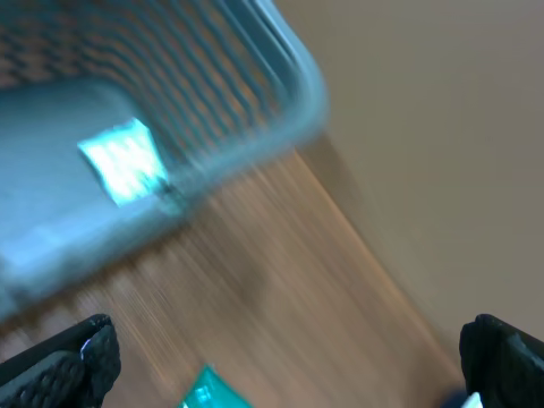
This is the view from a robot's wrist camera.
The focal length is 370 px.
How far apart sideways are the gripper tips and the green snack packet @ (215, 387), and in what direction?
left by 9.1 centimetres

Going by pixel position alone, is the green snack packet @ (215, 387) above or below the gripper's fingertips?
below

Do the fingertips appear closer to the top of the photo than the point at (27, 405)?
yes

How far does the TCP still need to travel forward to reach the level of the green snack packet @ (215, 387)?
21.4 centimetres

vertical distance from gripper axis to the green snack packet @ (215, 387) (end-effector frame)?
down by 30.0 centimetres

